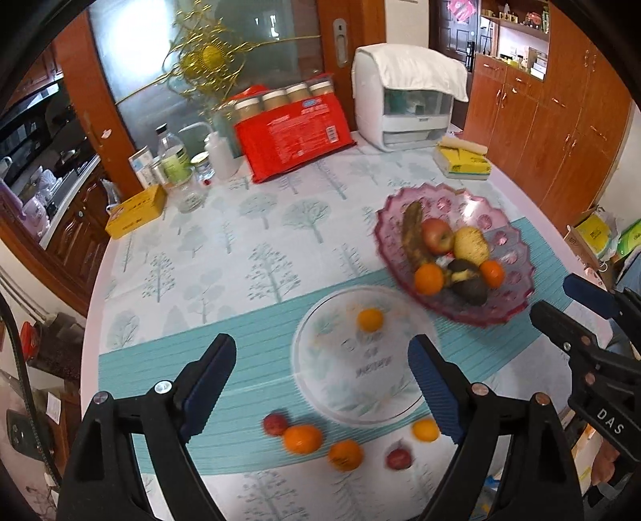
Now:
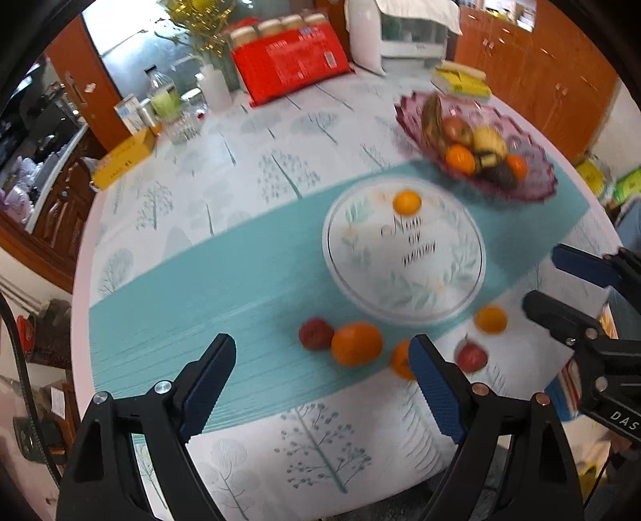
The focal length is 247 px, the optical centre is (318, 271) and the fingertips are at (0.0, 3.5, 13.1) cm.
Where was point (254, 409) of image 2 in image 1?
[223, 467]
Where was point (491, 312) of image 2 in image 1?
[427, 423]
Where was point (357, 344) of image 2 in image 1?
[305, 436]
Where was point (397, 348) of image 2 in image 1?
[333, 445]
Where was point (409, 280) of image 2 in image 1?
[359, 390]
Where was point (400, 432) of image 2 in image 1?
[331, 502]
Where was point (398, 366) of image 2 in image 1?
[331, 459]
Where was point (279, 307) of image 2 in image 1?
[250, 398]
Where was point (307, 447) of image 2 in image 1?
[261, 499]
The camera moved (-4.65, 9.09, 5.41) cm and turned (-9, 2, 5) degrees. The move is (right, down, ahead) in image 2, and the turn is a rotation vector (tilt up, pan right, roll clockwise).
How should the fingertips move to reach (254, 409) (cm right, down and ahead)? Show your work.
Match in image 1: (223, 467)
Lens distortion: too large to triangulate
Estimated depth ≈ 21.2 cm
Right of the camera ≈ -6.4 cm
Down from the camera ≈ 13.7 cm
Offset = (right, down, depth) - fingertips = (-6.4, 13.7, 21.2) - (0.0, 3.5, 13.1) = (-6.4, 10.2, 8.1) cm
If I closed now, would that point be between the fingertips? no
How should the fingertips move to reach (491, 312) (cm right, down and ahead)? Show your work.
Match in image 1: (427, 423)
Lens distortion: too large to triangulate
Estimated depth ≈ 20.3 cm
Right of the camera ≈ 17.5 cm
Down from the camera ≈ 4.2 cm
Offset = (right, down, depth) - fingertips = (17.5, 4.2, 20.3) - (0.0, 3.5, 13.1) = (17.5, 0.7, 7.2) cm
If I closed now, would that point be between the fingertips? no
